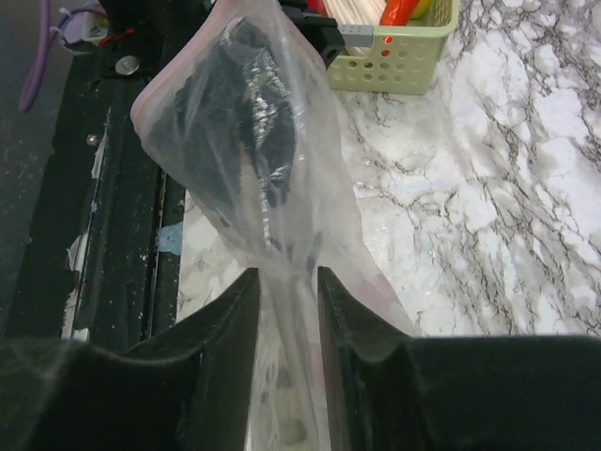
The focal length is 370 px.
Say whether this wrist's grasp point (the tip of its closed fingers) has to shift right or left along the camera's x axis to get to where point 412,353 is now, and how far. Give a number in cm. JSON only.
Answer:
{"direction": "right", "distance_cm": 1.6}

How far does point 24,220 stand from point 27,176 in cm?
5.3

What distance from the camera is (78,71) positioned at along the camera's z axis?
43.4cm

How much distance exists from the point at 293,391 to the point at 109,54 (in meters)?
0.424

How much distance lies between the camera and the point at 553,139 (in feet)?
1.083

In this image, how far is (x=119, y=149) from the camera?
0.382 meters

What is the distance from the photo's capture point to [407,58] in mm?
322

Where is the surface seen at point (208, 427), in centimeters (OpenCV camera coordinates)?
(-1.7, 3.7, 6.7)

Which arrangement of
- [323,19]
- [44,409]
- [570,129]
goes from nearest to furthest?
[44,409] < [323,19] < [570,129]

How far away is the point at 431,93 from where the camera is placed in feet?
1.198

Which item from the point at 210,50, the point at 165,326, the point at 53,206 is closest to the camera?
the point at 210,50

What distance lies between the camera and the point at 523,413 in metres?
0.030

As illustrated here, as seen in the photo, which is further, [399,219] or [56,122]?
[56,122]

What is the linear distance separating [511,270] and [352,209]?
135mm

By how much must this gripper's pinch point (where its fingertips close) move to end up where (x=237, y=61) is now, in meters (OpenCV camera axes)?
(-0.023, -0.092, 0.011)

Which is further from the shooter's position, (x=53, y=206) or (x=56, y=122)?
(x=56, y=122)

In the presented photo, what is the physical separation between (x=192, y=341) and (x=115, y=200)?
1.077ft

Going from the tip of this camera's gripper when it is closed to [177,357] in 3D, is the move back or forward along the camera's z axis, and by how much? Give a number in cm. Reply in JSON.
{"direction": "back", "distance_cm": 8.8}

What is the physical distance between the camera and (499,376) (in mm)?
32

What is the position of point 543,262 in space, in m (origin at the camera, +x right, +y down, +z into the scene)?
(0.190, 0.028, 0.288)

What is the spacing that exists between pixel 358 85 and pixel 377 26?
0.237ft

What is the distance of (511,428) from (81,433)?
0.127ft

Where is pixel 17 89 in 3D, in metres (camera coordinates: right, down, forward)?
(-0.341, -0.164, 0.435)

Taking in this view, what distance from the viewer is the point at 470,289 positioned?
0.941 ft

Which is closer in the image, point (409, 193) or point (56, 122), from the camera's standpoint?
point (409, 193)

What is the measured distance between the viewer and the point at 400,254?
30.5cm

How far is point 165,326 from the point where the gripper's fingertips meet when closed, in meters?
0.203
